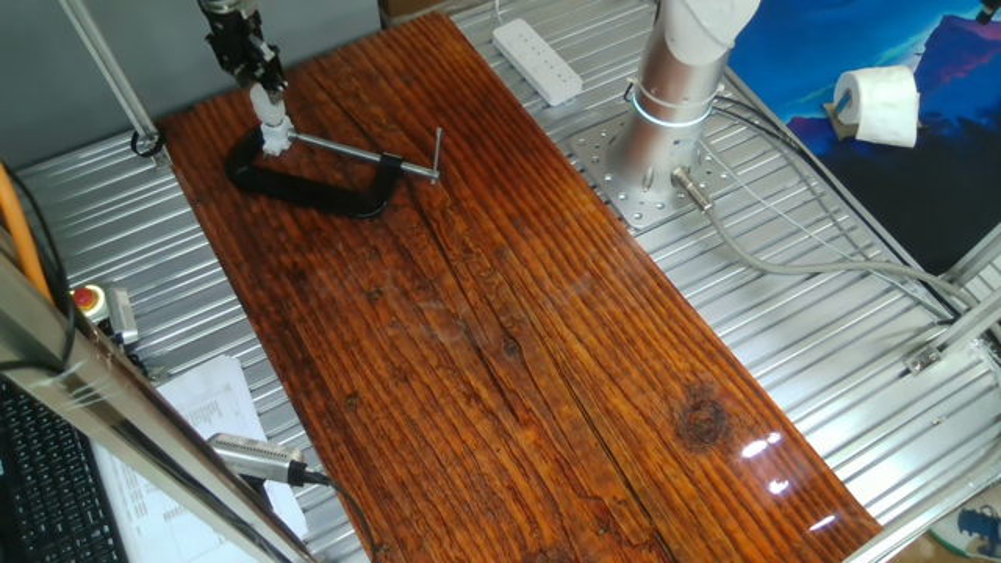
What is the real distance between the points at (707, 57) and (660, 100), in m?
0.104
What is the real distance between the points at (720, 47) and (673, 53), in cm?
6.2
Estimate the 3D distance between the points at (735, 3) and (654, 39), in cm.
13.8
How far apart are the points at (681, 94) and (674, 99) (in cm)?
1.3
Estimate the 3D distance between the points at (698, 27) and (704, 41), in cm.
2.8
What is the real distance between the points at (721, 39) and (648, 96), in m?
0.151
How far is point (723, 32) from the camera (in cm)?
94.4
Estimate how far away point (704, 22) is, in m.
0.930
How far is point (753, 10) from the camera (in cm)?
91.7
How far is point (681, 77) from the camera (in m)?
1.021
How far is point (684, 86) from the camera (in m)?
1.035
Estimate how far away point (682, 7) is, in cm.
91.3
